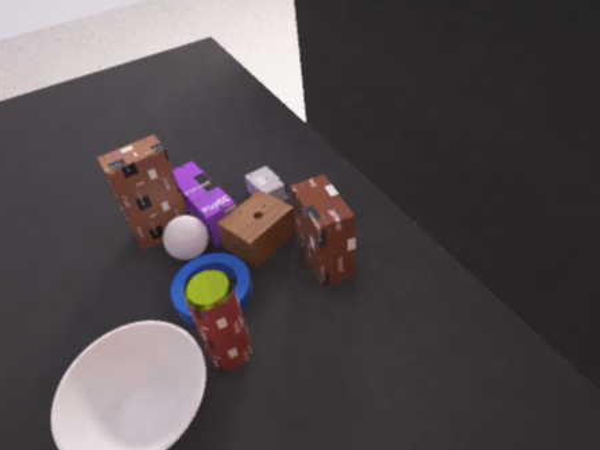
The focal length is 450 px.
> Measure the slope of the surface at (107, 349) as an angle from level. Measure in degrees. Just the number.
60
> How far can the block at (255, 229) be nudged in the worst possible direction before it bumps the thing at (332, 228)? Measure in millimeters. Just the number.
20
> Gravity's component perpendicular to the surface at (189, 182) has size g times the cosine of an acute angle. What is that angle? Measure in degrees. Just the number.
0
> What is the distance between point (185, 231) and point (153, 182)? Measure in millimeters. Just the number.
86
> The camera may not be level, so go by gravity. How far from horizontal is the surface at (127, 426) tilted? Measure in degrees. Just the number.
1
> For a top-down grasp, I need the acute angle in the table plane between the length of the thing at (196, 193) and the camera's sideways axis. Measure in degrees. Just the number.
53
